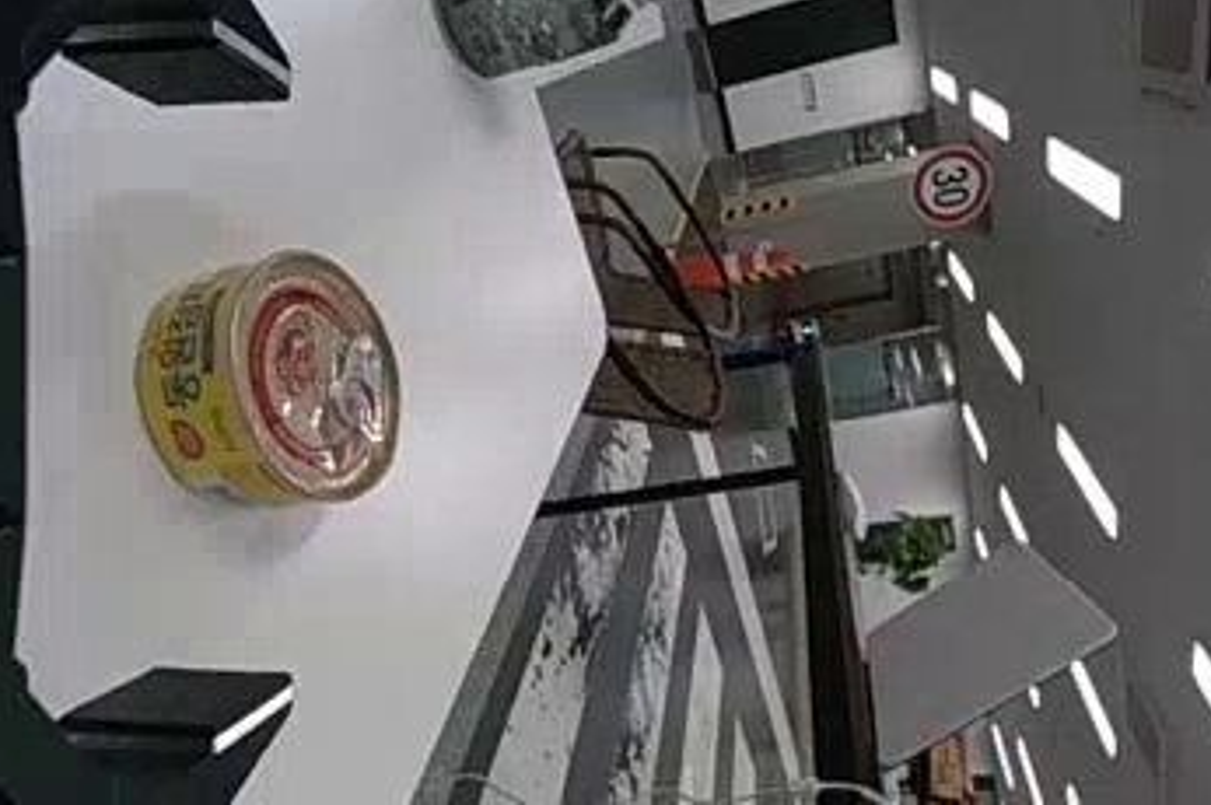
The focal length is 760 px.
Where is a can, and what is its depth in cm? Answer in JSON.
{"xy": [267, 369], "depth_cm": 21.1}
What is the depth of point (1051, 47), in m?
4.956
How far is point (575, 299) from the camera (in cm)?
57.0
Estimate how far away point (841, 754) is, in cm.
77.3
